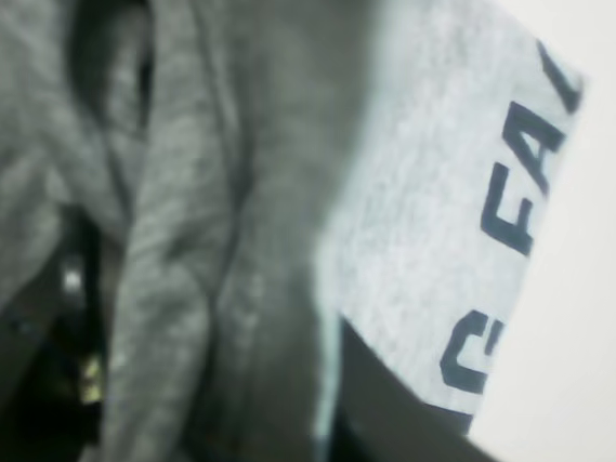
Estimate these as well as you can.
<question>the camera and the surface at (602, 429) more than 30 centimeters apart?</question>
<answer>Yes.</answer>
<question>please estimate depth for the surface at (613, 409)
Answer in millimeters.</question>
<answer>374 millimeters.</answer>
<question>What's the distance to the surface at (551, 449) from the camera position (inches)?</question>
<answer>13.2 inches.</answer>
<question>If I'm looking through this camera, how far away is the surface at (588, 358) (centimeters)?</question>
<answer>33.4 centimeters.</answer>
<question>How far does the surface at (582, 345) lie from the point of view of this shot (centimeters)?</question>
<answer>32.7 centimeters.</answer>
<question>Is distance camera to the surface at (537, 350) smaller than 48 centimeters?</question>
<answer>Yes.</answer>
